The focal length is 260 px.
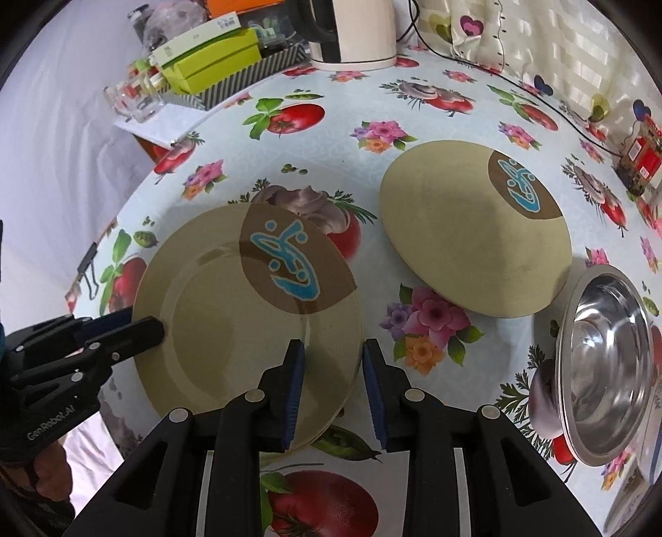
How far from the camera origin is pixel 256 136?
0.775 feet

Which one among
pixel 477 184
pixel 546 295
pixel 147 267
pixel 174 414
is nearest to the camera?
pixel 174 414

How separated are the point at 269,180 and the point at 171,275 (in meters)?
0.114

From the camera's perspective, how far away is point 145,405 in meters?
0.140

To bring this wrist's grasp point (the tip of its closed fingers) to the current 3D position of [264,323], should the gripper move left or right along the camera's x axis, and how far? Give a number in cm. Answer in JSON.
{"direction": "left", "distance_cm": 3.8}

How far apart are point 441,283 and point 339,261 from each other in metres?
0.057

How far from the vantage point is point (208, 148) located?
0.814 feet

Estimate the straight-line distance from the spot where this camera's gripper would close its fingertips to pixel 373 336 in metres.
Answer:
0.027

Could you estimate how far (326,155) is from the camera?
0.672ft

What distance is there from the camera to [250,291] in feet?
0.466

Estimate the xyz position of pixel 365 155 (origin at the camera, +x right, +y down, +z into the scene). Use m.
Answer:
(0.030, -0.109, 0.199)

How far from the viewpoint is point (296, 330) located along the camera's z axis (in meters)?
0.133

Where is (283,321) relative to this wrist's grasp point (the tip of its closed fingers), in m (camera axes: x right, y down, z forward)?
(-0.026, -0.014, 0.006)

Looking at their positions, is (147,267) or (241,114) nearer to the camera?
(147,267)

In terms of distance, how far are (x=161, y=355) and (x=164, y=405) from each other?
32 mm

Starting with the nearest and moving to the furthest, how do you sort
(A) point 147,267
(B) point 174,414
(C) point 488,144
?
(B) point 174,414
(A) point 147,267
(C) point 488,144

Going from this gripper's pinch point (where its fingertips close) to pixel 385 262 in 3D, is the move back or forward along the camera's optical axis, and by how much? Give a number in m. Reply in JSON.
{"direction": "forward", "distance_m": 0.028}

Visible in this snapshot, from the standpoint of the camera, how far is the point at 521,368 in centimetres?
11.7

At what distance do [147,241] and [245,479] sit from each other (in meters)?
0.245

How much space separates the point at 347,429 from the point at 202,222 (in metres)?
0.152

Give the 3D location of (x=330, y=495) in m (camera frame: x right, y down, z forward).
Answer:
(0.000, 0.122, 0.107)

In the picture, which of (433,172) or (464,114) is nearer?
(433,172)

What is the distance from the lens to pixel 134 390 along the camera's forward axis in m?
0.146

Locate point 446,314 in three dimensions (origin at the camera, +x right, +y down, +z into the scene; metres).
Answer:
(0.068, 0.020, 0.138)

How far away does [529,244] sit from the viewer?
136 millimetres

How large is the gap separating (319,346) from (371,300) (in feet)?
0.146

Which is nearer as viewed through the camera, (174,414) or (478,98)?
(174,414)
